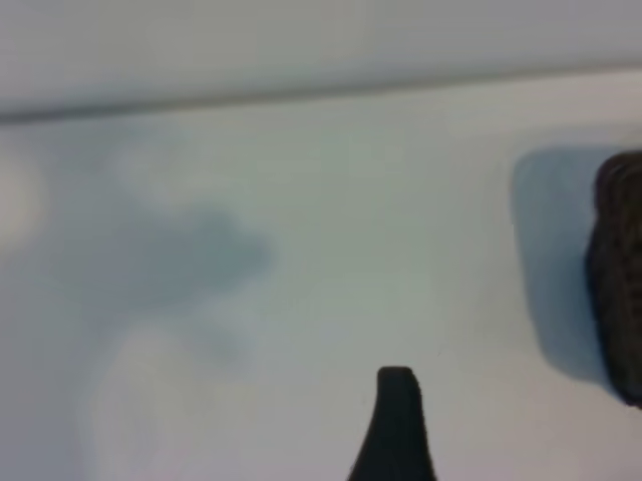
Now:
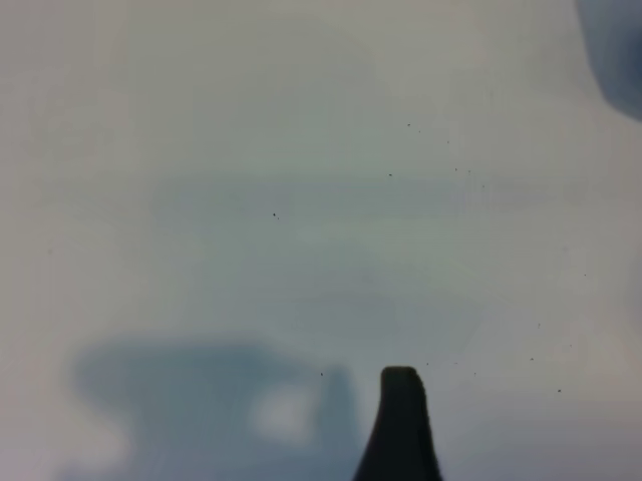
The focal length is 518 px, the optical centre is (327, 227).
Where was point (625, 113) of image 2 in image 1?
[563, 363]
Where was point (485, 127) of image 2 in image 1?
[439, 396]
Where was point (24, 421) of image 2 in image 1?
out of view
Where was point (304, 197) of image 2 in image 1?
out of view
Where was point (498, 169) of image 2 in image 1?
[451, 444]
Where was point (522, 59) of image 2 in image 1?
[473, 302]
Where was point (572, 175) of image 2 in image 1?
[515, 442]
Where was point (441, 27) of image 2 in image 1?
[397, 265]
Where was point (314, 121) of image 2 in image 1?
[280, 402]
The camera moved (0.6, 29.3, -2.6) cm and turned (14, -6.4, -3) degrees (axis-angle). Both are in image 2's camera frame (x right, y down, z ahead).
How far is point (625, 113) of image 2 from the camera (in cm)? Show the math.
Same point in image 1: (563, 363)
Lens distortion: small
Corrected for the turn = (563, 363) rotated by (-14, 6.4, 3) degrees = (656, 542)
Disparity in y = 542 - 113 = 429 px
Pixels from centre = 542 - 227 = 315 px
Depth = (focal length * move down - pixels from centre * move ahead) / disparity = (518 * 29.3 - 315 * (-2.6)) / 429 = (15177.4 - (-819)) / 429 = 15996.4 / 429 = 37.3 cm
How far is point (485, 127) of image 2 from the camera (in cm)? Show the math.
Same point in image 1: (439, 396)
Lens distortion: small
Corrected for the turn = (439, 396) rotated by (-14, 6.4, 3) degrees = (506, 569)
Disparity in y = 569 - 127 = 442 px
Pixels from centre = 569 - 227 = 342 px
Depth = (focal length * move down - pixels from centre * move ahead) / disparity = (518 * 29.3 - 342 * (-2.6)) / 442 = (15177.4 - (-889.2)) / 442 = 16066.6 / 442 = 36.3 cm
